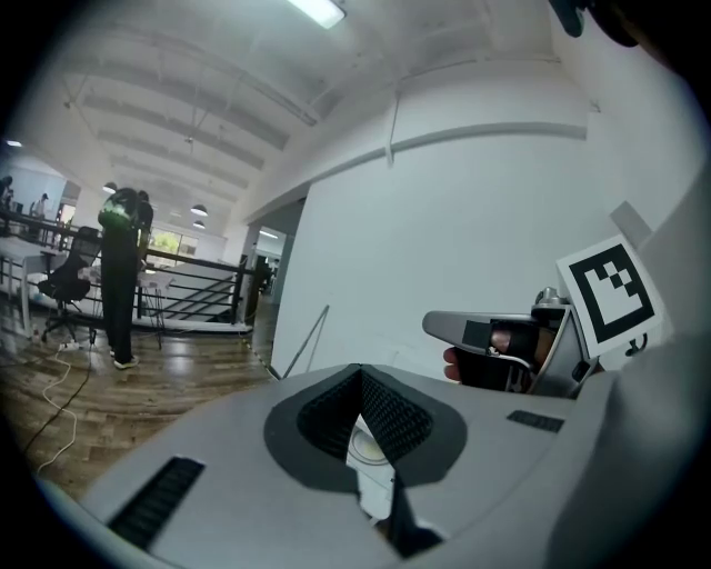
### Please tell me the depth of pixel (247, 361) as seen from the camera.
159.9 cm

### For this image, determine the depth of pixel (432, 146).
82.7 cm

### Does the gap between the lens and pixel (401, 146) exceed 50 cm? Write 1 for yes and 0 for no.
1

### please estimate depth for pixel (353, 250)
109.6 cm

### Checking: how far is pixel (307, 270) from pixel (353, 250)?
50.8 cm

### Depth of pixel (307, 270) from the viewer?
138.7 cm

